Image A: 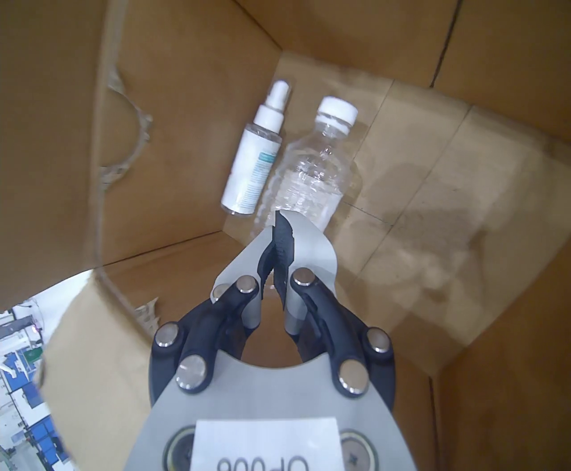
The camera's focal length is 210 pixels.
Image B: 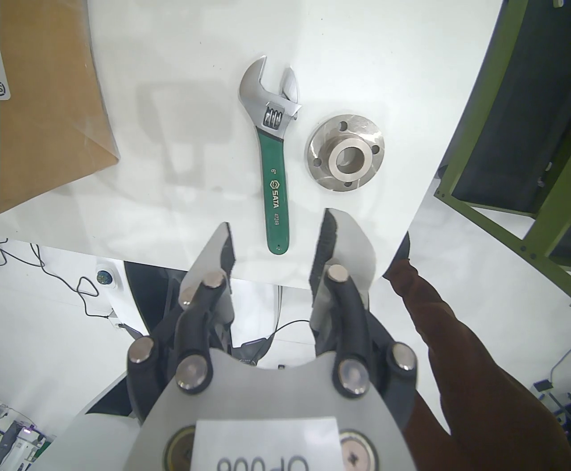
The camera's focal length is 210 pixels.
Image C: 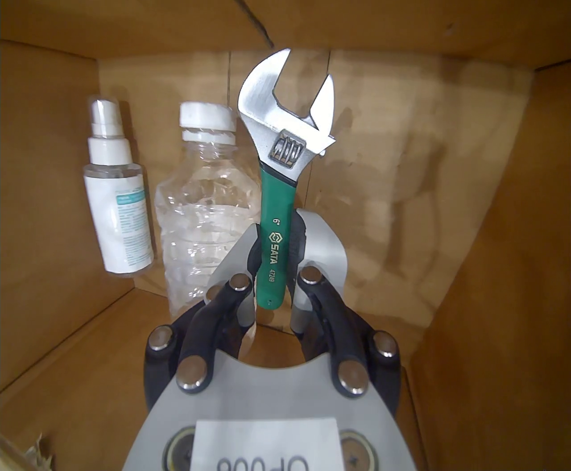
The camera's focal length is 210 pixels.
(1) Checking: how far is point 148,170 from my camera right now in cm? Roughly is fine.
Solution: 17
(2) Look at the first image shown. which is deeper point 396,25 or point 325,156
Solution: point 325,156
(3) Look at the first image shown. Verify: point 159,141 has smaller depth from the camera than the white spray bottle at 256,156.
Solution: Yes
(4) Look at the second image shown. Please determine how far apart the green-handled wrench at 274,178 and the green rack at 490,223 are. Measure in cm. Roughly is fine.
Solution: 59
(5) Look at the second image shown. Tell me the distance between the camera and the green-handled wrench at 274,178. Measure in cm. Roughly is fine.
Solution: 17
